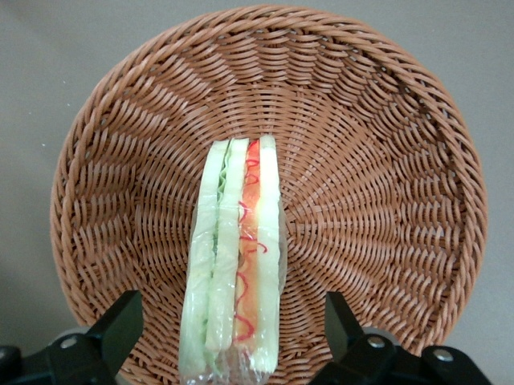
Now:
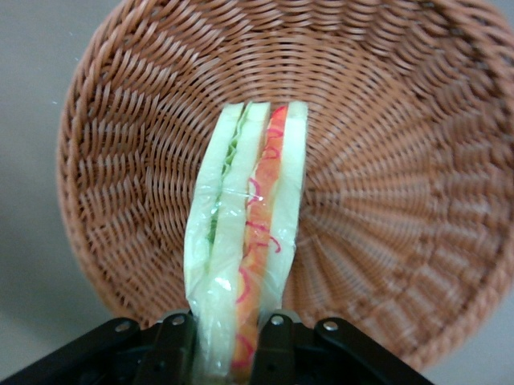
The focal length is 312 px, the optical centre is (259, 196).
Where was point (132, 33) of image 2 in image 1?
[132, 86]
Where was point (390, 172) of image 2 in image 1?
[360, 204]
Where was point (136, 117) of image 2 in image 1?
[129, 159]
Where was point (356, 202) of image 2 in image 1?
[332, 231]
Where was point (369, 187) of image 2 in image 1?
[342, 217]
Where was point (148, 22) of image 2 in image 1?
[147, 76]
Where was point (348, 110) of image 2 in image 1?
[322, 151]
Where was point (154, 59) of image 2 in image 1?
[148, 107]
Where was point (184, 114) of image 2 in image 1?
[174, 155]
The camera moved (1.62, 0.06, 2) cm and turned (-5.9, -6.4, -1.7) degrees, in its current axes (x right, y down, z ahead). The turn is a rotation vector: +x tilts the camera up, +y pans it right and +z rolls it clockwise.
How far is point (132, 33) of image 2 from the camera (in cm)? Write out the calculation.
Same point in image 1: (132, 86)
Lens distortion: small
Without the rotation = (132, 86) rotated by (5.9, 6.4, 1.7) degrees = (170, 50)
Parallax in x = 170 - 132 = 38 px
Pixels from centre = 170 - 259 = -89 px
Depth = (focal length * move right - pixels from centre * move ahead) / parallax = (312 * 1.62 - (-89) * 2) / 38 = (505.44 - (-178)) / 38 = 683.44 / 38 = 18.0 cm
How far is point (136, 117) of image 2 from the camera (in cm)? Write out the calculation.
Same point in image 1: (129, 159)
Lens distortion: small
Without the rotation = (129, 159) rotated by (5.9, 6.4, 1.7) degrees = (168, 125)
Parallax in x = 168 - 136 = 32 px
Pixels from centre = 168 - 259 = -91 px
Depth = (focal length * move right - pixels from centre * move ahead) / parallax = (312 * 1.62 - (-91) * 2) / 32 = (505.44 - (-182)) / 32 = 687.44 / 32 = 21.5 cm
